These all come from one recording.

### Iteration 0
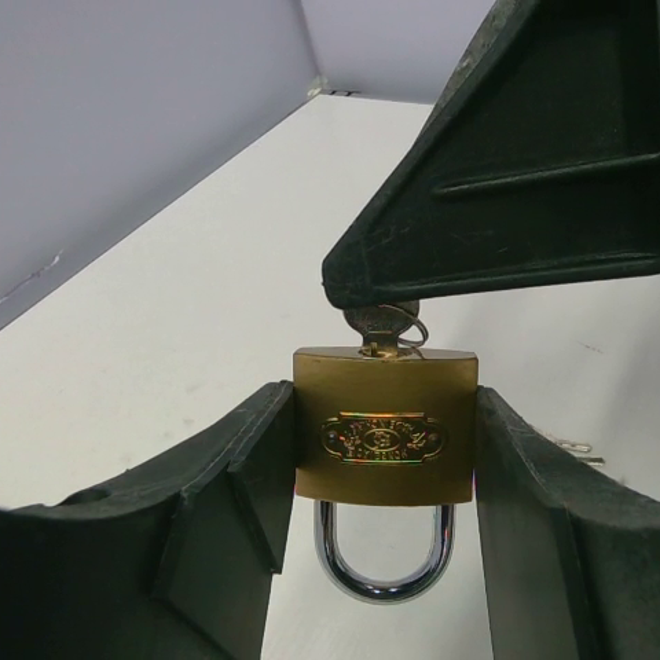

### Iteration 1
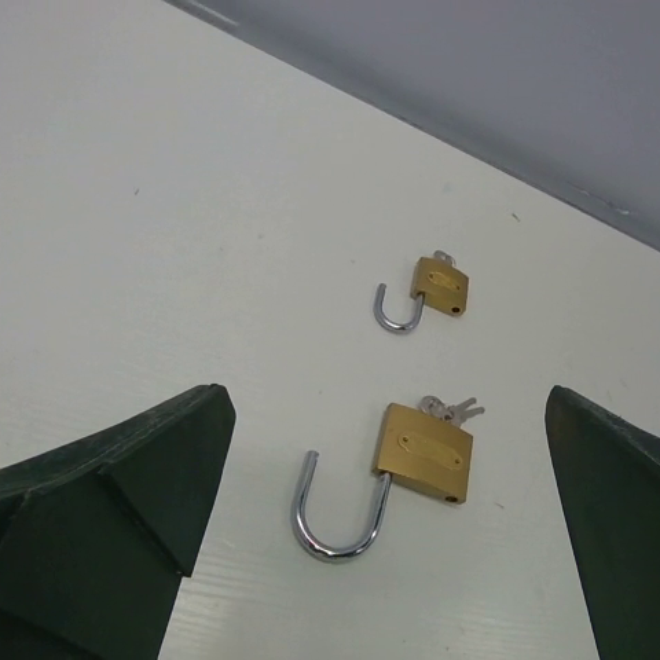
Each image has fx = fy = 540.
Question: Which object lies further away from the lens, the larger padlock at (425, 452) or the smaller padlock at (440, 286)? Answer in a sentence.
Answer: Ranking the larger padlock at (425, 452) and the smaller padlock at (440, 286) by depth, the farther comes out as the smaller padlock.

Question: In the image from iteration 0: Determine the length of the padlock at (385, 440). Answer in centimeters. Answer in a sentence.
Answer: The estimate for the length of the padlock at (385, 440) is 8.4 centimeters.

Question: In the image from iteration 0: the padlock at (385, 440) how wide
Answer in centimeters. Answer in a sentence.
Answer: Width-wise, the padlock at (385, 440) comes in at 4.4 centimeters.

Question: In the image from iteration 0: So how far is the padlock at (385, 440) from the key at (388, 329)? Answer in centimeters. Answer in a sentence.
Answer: Between the padlock at (385, 440) and the key at (388, 329), the distance is 2.8 centimeters.

